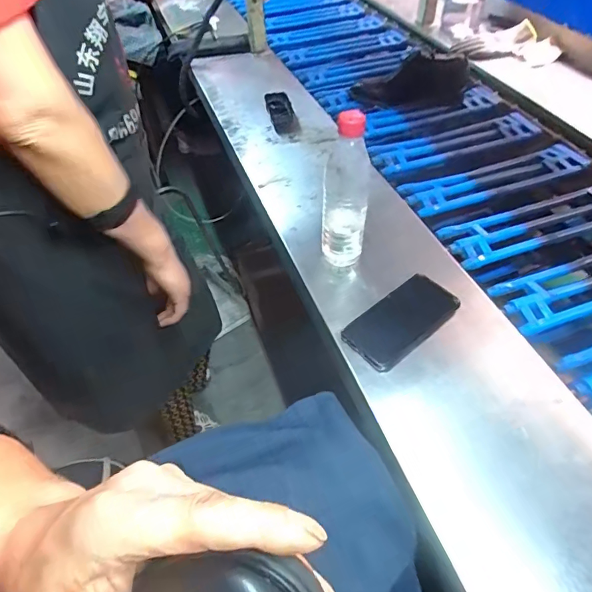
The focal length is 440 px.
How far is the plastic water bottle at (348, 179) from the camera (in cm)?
60.7
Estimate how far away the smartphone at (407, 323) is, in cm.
59.2
